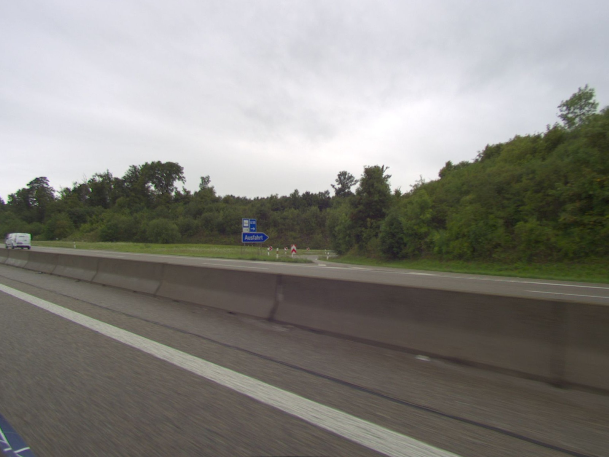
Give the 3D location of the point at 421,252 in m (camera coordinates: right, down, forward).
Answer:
(10.54, 2.06, 34.44)

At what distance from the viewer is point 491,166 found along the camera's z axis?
3768 centimetres

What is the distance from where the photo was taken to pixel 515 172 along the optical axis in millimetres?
31854

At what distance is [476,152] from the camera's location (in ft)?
151

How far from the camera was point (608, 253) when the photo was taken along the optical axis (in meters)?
23.1

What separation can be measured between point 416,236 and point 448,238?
332cm

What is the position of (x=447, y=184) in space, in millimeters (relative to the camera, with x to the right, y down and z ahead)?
(15072, -4470, 40633)

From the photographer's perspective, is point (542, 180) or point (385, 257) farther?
point (385, 257)

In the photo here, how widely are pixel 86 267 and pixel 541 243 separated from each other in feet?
85.8

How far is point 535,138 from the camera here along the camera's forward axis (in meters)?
36.7

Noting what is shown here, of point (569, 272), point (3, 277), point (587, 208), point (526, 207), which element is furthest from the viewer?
point (526, 207)

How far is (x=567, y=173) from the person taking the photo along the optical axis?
26829mm

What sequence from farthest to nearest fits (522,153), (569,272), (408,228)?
(522,153)
(408,228)
(569,272)

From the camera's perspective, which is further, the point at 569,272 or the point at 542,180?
the point at 542,180

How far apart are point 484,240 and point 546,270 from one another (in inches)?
188

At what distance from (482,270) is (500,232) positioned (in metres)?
3.39

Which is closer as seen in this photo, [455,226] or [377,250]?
[455,226]

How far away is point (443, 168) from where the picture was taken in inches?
1909

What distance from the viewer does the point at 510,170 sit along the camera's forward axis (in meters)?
32.5

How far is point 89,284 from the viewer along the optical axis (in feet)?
37.8

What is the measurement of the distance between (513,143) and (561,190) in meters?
14.0

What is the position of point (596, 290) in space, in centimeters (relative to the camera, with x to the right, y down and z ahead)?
(983, 202, 1311)

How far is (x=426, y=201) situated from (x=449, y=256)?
5.61 metres
